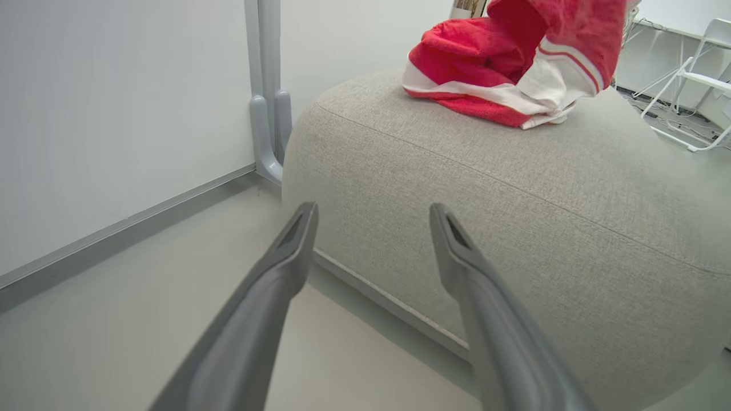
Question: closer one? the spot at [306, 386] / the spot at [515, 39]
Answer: The spot at [515, 39] sits closer.

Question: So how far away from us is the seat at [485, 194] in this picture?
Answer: Maybe 284 mm.

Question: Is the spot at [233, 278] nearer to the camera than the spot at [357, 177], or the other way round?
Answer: The spot at [357, 177] is nearer the lens.

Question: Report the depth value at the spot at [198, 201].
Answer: I'd say 646 mm.

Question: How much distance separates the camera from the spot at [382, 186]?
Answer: Its depth is about 326 mm.

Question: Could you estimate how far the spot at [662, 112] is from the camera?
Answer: Estimated at 2551 mm.

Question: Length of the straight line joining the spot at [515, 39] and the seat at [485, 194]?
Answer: Just about 185 mm.

